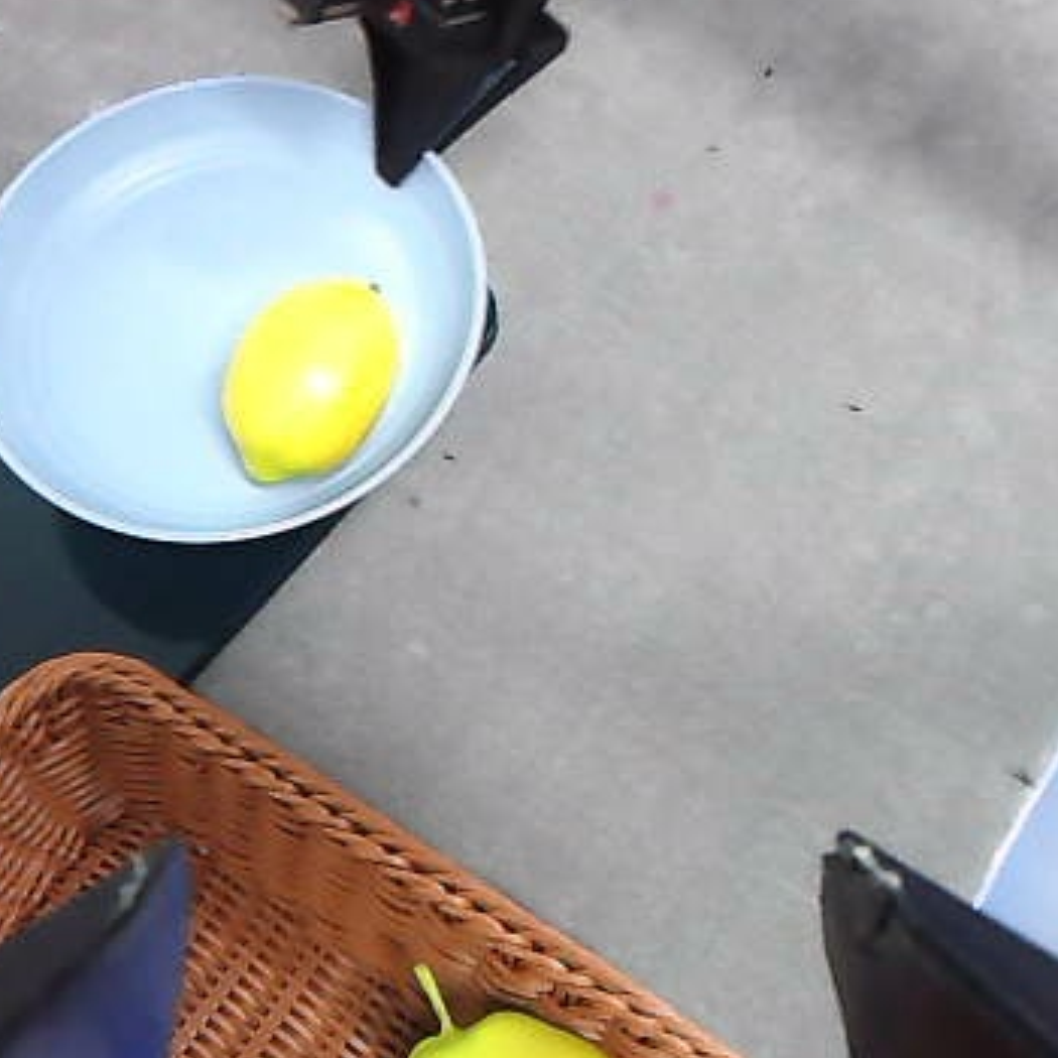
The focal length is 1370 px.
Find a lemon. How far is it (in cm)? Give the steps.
Location: (312, 379)
Endpoints: (296, 286), (327, 471)
Span in the image = sqrt((327 - 296)**2 + (471 - 286)**2) = 188 px
Physical span ~ 7.5 cm
Distance = focal length * physical span / span in the image = 1370 * 7.5 / 188 = 54.7 cm
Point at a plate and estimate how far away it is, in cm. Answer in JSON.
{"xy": [110, 243], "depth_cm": 60.6}
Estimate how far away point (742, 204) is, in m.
0.61
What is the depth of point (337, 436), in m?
0.53
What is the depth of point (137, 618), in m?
0.53
